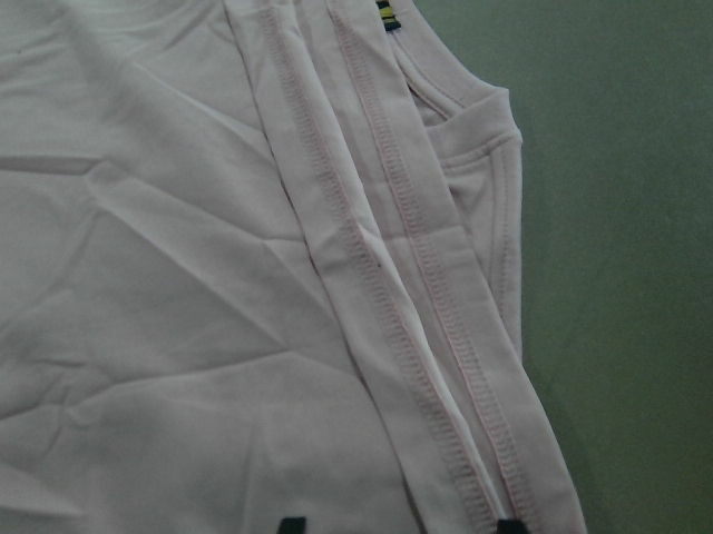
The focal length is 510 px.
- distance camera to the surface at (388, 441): 165 mm.
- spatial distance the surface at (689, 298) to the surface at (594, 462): 67 mm.
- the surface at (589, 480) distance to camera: 160 mm.
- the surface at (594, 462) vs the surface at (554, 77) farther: The surface at (554, 77).
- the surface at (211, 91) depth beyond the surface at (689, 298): 32 mm.
